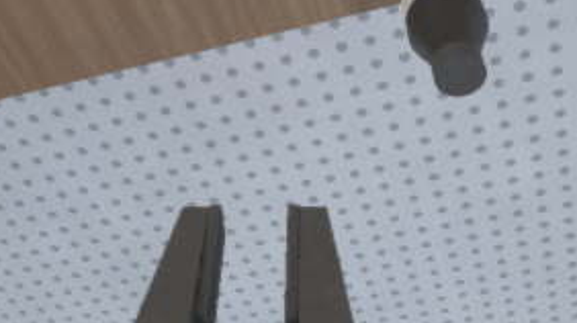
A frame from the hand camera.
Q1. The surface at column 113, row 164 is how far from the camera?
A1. 1596 mm

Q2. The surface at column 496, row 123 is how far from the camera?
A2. 1471 mm

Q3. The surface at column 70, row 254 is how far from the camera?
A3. 1825 mm

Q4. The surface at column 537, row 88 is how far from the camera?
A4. 1403 mm

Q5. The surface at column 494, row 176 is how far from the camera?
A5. 1579 mm

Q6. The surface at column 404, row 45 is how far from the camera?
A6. 1343 mm

